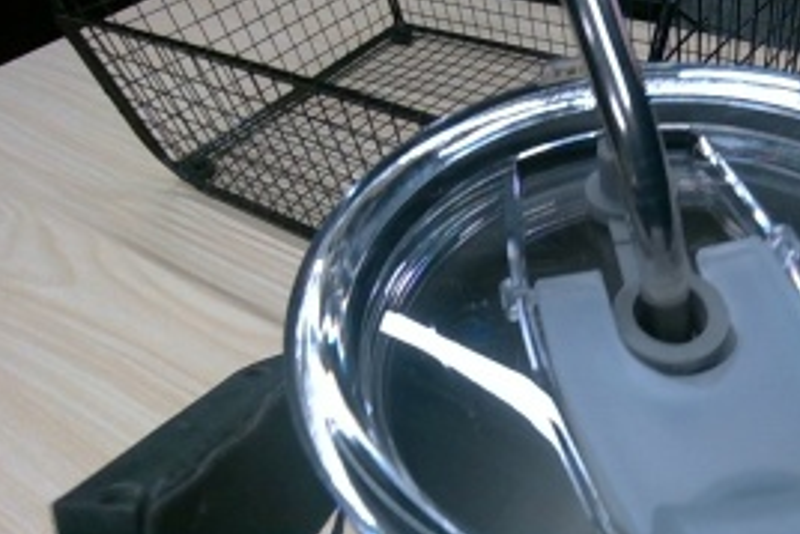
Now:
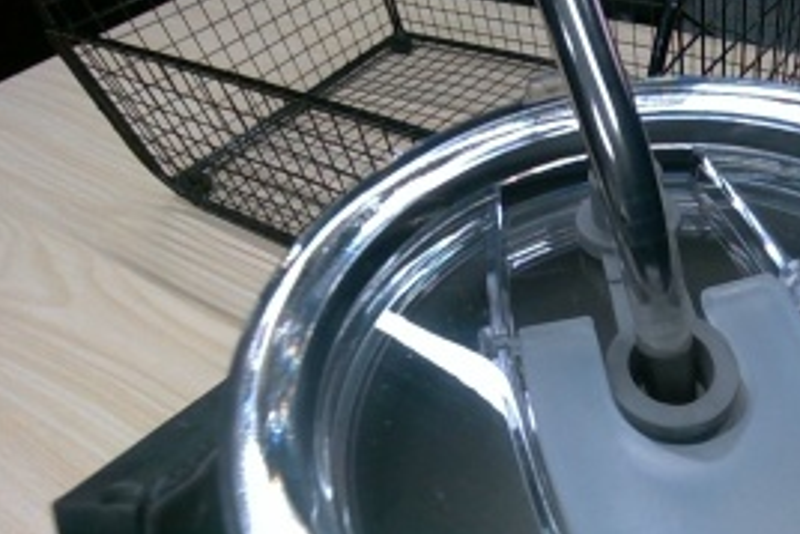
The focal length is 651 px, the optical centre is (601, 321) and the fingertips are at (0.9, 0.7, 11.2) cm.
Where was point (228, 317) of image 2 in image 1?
[233, 299]
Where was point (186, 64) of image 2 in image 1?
[195, 49]
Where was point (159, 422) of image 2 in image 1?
[165, 408]
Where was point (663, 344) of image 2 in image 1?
[664, 294]
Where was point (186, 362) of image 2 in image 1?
[193, 341]
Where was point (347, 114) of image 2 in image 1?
[355, 100]
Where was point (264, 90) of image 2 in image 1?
[272, 76]
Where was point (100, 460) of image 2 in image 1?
[109, 435]
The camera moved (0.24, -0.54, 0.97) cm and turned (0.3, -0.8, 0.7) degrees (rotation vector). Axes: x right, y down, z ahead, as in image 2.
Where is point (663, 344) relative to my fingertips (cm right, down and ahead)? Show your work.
Match in image 1: (664, 294)
Lens distortion: small
With the camera's turn undone = (664, 294) rotated by (-0.3, 0.8, -0.7) degrees = (673, 297)
Disparity in y = 297 - 344 = -47 px
Pixels from centre = 297 - 321 = -24 px
Depth = (focal length · move down - pixels from centre · move ahead) / disparity = (651 · (-0.54) - (-24) · 0.97) / (-47) = (-351.54 - (-23.28)) / (-47) = -328.26 / (-47) = 7.0 cm
Right of the camera = (x - centre x) · depth / focal length = (663 - 601) · 7.0 / 651 = 0.7 cm
Down from the camera = (y - centre y) · depth / focal length = (344 - 321) · 7.0 / 651 = 0.2 cm
Offset = (right, down, depth) - fingertips = (0.7, 0.2, 7.0) - (0.9, 0.7, 11.2) = (-0.2, -0.5, -4.2) cm
Between the fingers? maybe
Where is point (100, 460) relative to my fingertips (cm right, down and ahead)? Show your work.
Match in image 1: (109, 435)
Lens distortion: small
With the camera's turn undone = (109, 435) rotated by (-0.3, 0.8, -0.7) degrees = (124, 443)
Disparity in x = 124 - 100 = 24 px
Pixels from centre = 124 - 601 = -477 px
Depth = (focal length · move right - pixels from centre · move ahead) / disparity = (651 · 0.24 - (-477) · 0.97) / 24 = (156.24 - (-462.69)) / 24 = 618.93 / 24 = 25.8 cm
Right of the camera ≈ -20.1 cm
Down from the camera ≈ 5.6 cm
Offset = (right, down, depth) - fingertips = (-20.1, 5.6, 25.8) - (0.9, 0.7, 11.2) = (-21.0, 4.9, 14.6) cm
Between the fingers? no
